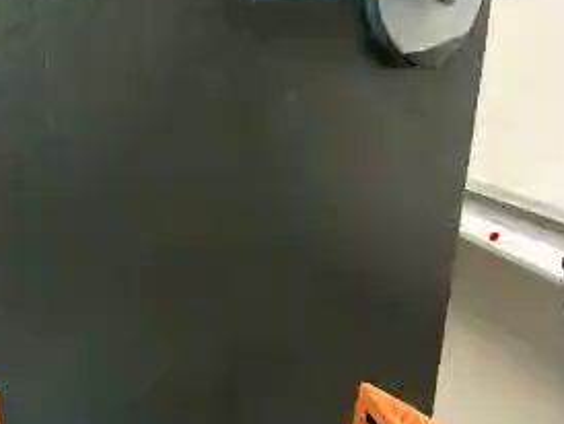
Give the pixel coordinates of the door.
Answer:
(58,143)

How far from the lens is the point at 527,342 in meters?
1.031

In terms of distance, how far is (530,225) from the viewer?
84.6 centimetres

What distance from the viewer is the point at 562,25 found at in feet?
2.559

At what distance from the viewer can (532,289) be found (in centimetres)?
102.8

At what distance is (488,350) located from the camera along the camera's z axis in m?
1.126

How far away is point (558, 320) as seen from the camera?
0.966 m
